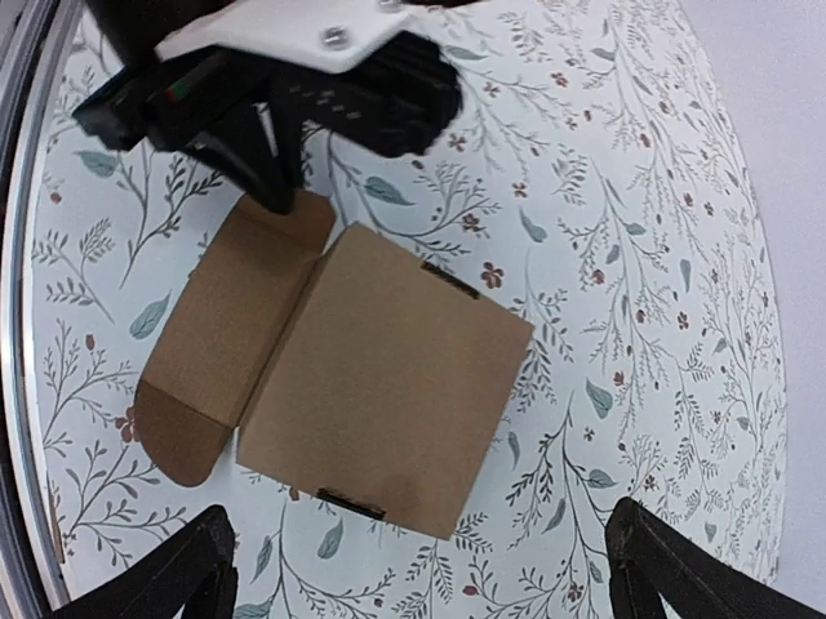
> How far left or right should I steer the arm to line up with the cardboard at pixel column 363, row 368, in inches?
left: 0.8
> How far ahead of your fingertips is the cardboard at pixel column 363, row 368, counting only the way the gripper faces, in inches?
3.4
